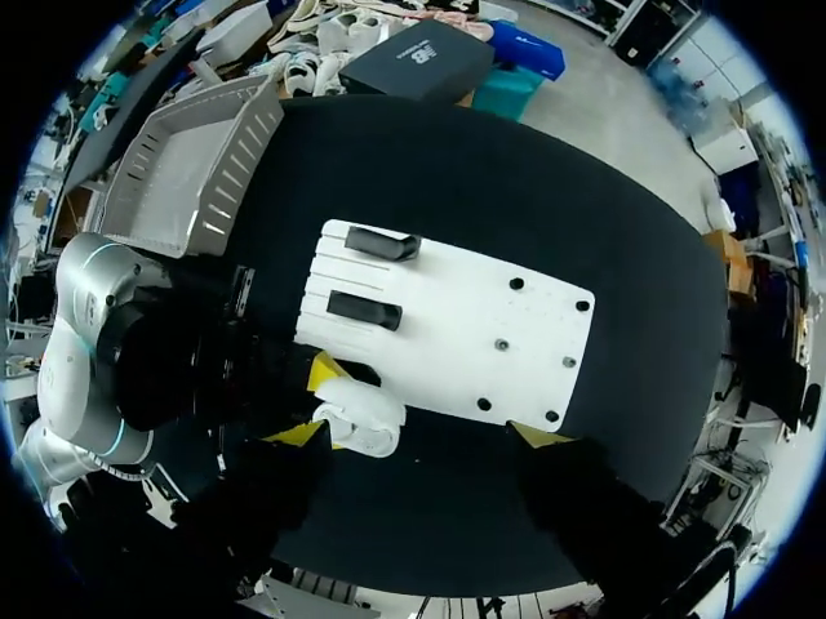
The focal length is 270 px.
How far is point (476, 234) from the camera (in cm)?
26.1
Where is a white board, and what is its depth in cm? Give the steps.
Location: (445, 361)
Opposite edges: (421, 407), (464, 250)
Size in the image = sqrt((464 - 421)**2 + (407 - 250)**2) = 163 px
Real size ~ 15.8 cm
Distance from the camera = focal length * real size / size in the image = 270 * 15.8 / 163 = 26.2 cm
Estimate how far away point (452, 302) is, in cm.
25.4
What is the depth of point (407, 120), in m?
0.26
